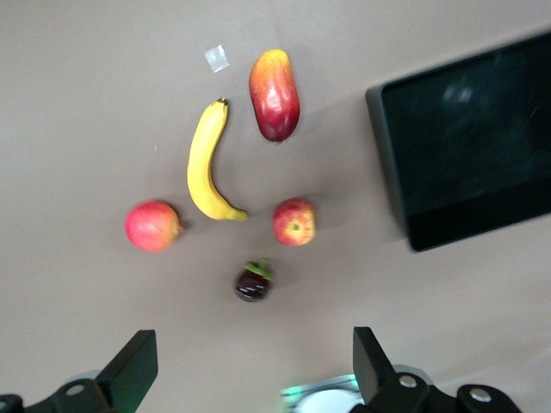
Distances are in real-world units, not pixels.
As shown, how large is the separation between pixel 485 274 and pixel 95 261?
0.700 metres

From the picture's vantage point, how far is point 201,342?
2.120ft

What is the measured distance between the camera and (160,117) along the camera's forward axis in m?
0.496

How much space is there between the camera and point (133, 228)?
492mm

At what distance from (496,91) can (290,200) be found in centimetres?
34.8

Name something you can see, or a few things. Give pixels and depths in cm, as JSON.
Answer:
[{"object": "small pale scrap", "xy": [217, 58], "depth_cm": 46.9}]

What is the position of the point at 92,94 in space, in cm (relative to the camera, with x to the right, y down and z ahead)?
(-27.0, -16.9, 48.1)

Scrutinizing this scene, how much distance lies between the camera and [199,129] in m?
0.475

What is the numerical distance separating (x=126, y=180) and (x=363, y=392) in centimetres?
49.8

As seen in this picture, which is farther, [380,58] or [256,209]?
[256,209]

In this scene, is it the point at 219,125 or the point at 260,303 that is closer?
the point at 219,125

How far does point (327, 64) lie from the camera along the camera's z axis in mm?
476

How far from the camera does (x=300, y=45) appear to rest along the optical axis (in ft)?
1.527

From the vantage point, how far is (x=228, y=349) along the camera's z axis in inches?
25.77

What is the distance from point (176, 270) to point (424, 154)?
0.461 metres

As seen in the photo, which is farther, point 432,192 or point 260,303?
point 260,303

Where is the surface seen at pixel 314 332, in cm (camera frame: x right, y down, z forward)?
(7.0, 23.7, 64.4)

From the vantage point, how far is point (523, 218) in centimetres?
46.4
